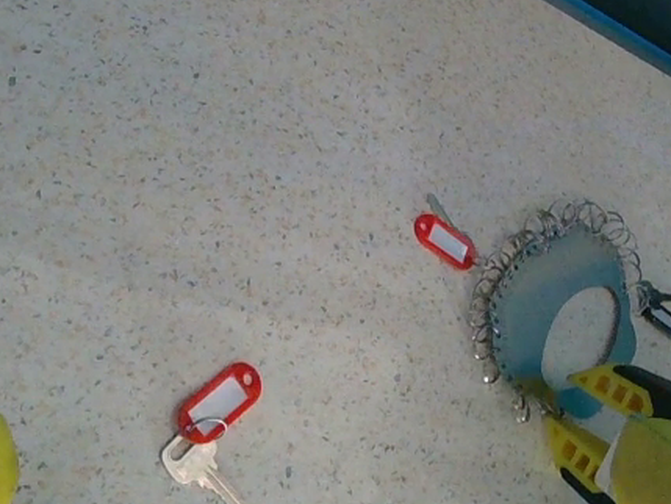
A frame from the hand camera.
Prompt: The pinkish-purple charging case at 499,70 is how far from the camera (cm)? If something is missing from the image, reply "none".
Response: none

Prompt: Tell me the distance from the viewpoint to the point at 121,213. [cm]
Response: The estimated depth of the point at 121,213 from the camera is 29.3cm.

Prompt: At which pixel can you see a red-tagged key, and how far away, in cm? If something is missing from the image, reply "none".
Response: 213,415, 29.1cm

